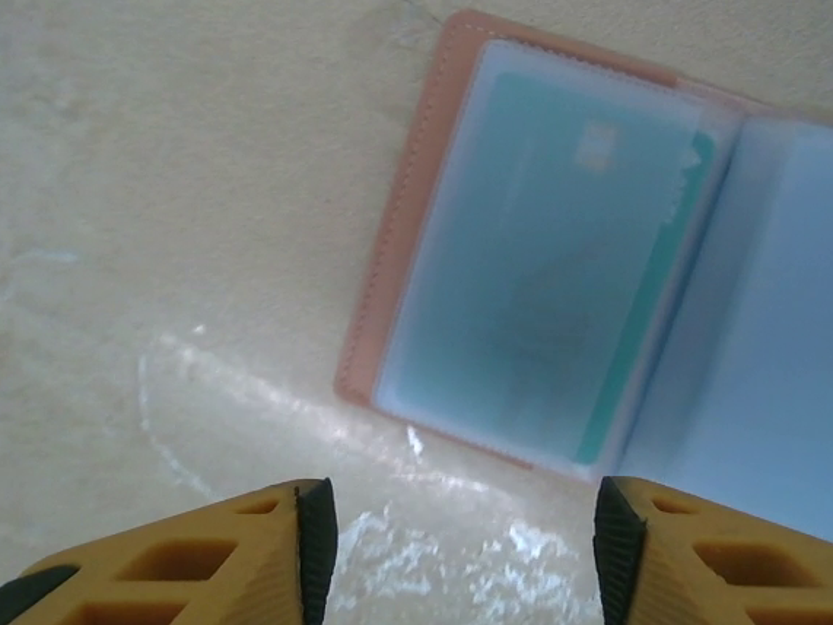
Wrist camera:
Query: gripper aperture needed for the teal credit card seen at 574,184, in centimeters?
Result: The teal credit card seen at 574,184: about 6.1 cm.
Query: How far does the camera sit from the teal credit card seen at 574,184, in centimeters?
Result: Its depth is about 13.9 cm.
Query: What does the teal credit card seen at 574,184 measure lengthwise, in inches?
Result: It comes to about 3.9 in.
